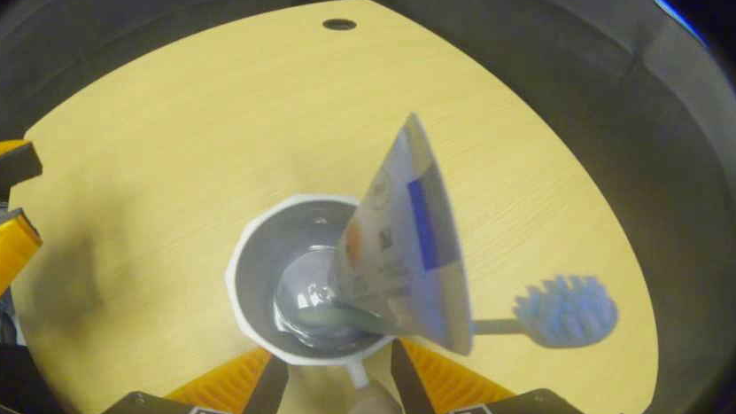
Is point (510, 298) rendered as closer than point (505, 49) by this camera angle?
Yes

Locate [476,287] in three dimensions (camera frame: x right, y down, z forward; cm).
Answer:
(9.0, 7.3, 21.2)

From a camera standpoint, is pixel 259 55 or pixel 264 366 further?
pixel 259 55

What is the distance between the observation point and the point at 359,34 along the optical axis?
0.36 m

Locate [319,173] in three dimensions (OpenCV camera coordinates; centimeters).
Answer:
(-4.1, -3.3, 23.7)

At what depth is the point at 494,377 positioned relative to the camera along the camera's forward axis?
0.18 metres

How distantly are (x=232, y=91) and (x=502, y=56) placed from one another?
1.294ft

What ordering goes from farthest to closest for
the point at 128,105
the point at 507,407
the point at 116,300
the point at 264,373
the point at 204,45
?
the point at 204,45 > the point at 128,105 > the point at 116,300 > the point at 264,373 > the point at 507,407

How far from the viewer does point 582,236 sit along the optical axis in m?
0.25

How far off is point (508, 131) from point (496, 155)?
5.4 centimetres

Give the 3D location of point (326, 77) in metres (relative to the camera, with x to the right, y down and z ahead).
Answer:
(-0.046, -0.175, 0.301)

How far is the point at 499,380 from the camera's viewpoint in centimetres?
17.7

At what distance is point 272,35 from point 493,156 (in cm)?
36.3

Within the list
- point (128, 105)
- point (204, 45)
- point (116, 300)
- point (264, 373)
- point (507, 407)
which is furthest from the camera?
point (204, 45)

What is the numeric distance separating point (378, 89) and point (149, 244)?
11.75 inches

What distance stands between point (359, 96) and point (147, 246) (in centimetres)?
27.3

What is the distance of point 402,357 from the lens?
12.7 cm

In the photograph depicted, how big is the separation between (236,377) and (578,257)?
319 millimetres

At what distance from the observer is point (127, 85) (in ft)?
0.88

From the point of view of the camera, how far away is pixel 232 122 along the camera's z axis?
250mm

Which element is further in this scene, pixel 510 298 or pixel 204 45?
pixel 204 45

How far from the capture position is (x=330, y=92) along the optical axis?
289mm

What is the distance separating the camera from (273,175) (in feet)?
0.76
